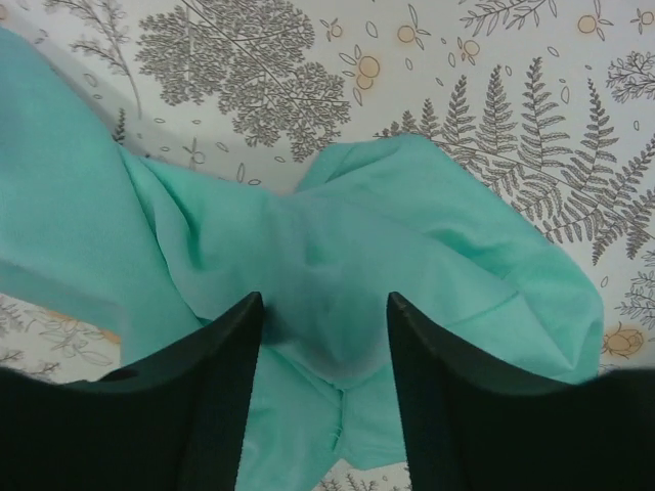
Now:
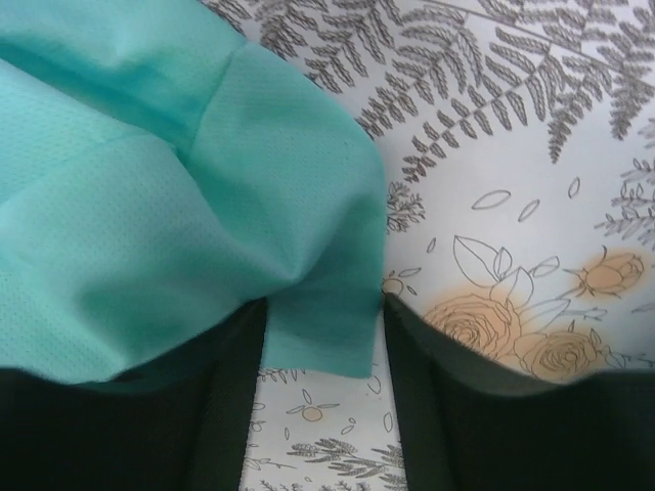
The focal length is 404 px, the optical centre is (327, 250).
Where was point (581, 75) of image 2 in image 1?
[612, 221]
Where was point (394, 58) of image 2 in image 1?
[517, 194]
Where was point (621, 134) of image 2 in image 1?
[632, 256]
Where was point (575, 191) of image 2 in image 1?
[605, 284]
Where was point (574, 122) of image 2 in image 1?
[607, 245]
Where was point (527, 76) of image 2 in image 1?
[584, 216]
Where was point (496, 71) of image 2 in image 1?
[569, 211]
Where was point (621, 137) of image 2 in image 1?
[632, 258]
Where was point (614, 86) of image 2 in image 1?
[629, 230]
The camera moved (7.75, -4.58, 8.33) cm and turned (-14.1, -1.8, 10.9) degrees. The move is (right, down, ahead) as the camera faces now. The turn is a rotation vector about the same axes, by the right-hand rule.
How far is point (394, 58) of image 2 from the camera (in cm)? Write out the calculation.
In image 1: (517, 194)
Lens distortion: small
Corrected for the turn = (517, 194) rotated by (14.1, 1.8, -10.9) degrees = (523, 45)
Shift in x = 523 − 394 = 129 px
Pixels from centre = 523 − 327 = 196 px
Depth = (focal length × move right − pixels from centre × move ahead) ÷ shift = (404 × 7.75 − 196 × 8.33) ÷ 129 = (3131 − 1632.68) ÷ 129 = 1498.32 ÷ 129 = 11.6 cm
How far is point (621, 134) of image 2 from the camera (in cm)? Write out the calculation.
In image 1: (632, 256)
Lens distortion: small
Corrected for the turn = (632, 256) rotated by (14.1, 1.8, -10.9) degrees = (653, 90)
Shift in y = 90 − 134 = -44 px
Pixels from centre = 90 − 250 = -160 px
Depth = (focal length × move down − pixels from centre × move ahead) ÷ shift = (404 × (-4.58) − (-160) × 8.33) ÷ (-44) = (-1850.32 − (-1332.8)) ÷ (-44) = -517.52 ÷ (-44) = 11.8 cm
